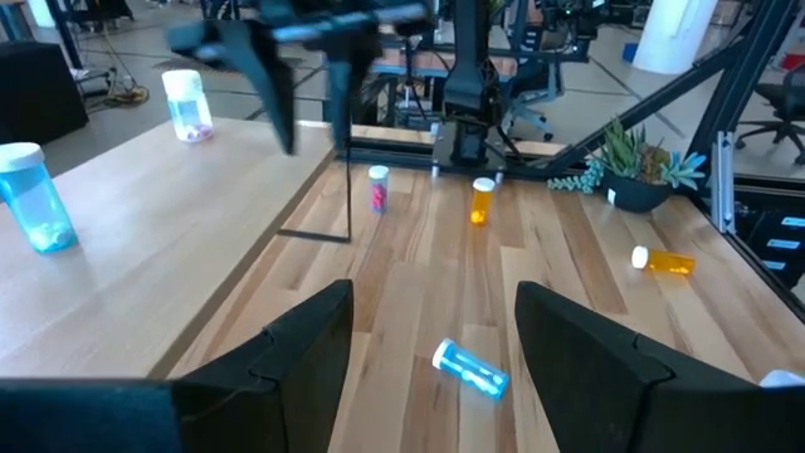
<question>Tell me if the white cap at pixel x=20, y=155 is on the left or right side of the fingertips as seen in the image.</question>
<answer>left</answer>
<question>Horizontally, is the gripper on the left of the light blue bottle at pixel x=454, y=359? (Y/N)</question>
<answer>Y</answer>
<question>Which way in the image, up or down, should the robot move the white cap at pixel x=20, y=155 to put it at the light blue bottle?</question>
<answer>down</answer>
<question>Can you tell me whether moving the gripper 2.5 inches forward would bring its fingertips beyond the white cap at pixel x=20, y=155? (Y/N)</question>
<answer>N</answer>
